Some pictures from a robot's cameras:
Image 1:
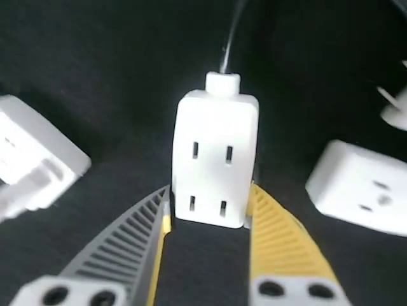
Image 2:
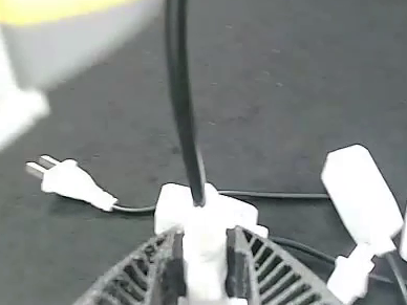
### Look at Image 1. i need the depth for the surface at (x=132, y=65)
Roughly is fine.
0.13m or so.

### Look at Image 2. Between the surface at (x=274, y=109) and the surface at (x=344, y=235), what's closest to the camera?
The surface at (x=344, y=235) is nearer the lens.

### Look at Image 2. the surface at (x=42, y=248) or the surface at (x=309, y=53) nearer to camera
The surface at (x=42, y=248) is in front.

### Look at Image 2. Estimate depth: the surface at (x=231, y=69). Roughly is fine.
It's roughly 0.35m from the lens.

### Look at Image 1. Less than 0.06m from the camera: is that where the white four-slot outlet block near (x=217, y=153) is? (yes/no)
No

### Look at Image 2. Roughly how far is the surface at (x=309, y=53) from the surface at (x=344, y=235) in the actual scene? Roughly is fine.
roughly 0.15m

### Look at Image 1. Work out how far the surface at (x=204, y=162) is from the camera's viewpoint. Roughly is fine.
Depth: 0.11m.

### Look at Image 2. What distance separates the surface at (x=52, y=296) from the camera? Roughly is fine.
It's roughly 0.25m from the lens.

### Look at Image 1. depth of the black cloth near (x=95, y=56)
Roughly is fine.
0.13m.

